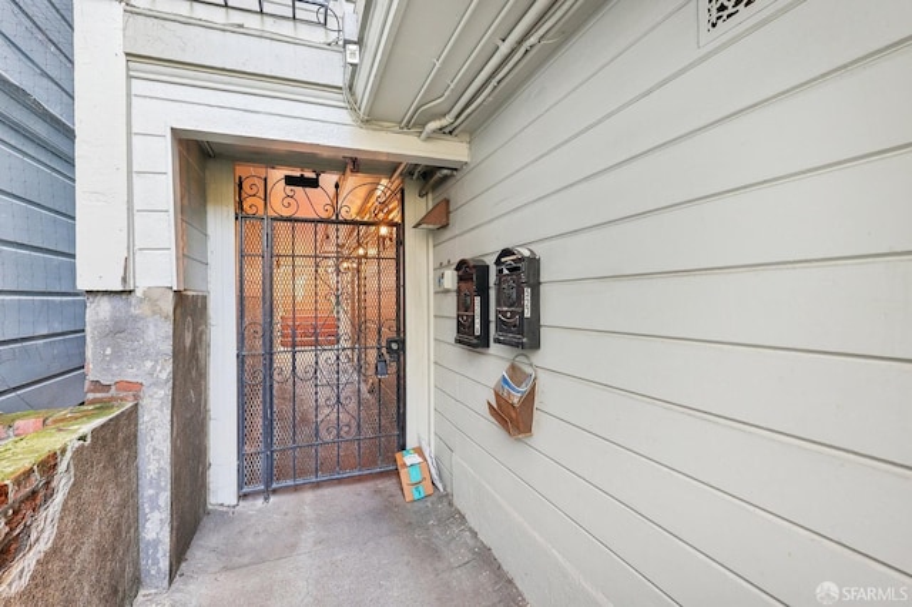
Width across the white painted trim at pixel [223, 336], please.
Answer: 0.16 m
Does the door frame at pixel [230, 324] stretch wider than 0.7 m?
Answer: Yes
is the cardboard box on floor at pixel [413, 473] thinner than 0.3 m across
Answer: Yes
